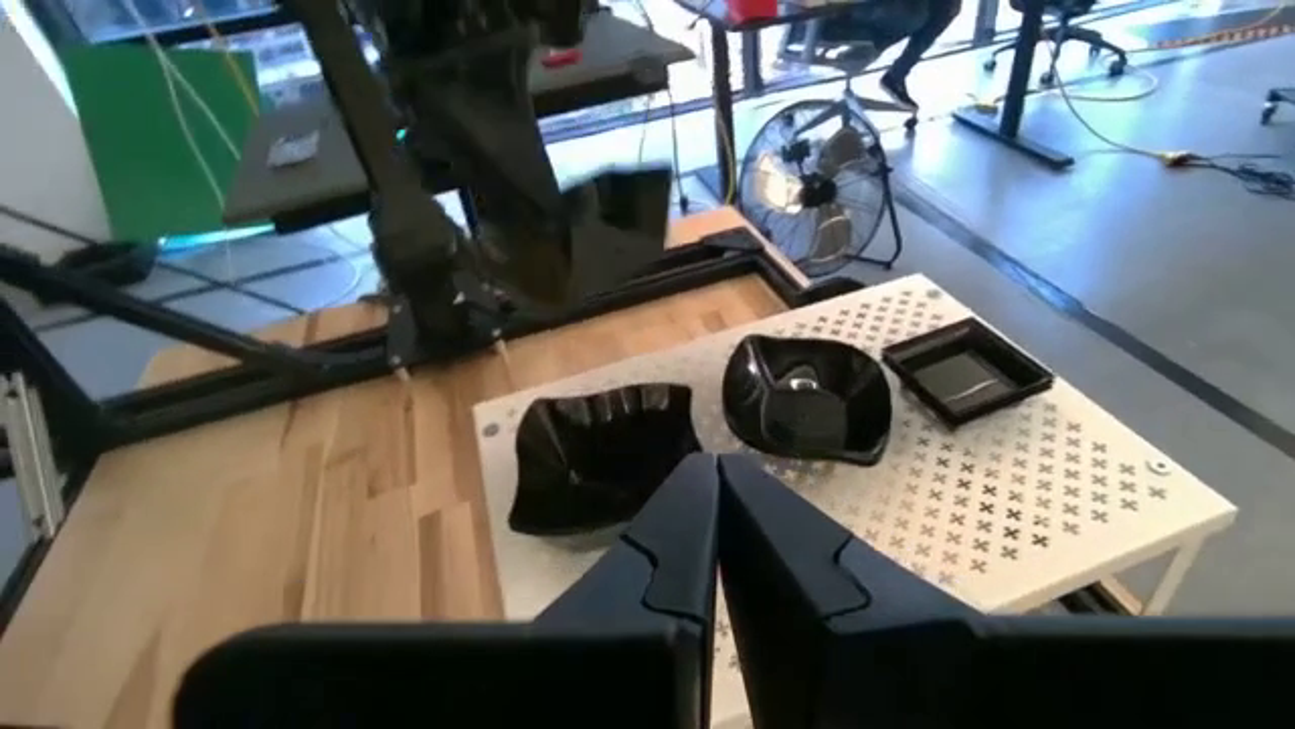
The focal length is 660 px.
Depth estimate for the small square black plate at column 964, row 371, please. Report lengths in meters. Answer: approximately 0.364 m
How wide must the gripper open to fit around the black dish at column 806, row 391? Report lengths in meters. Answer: approximately 0.087 m
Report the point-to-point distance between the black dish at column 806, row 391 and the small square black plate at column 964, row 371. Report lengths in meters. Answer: approximately 0.093 m
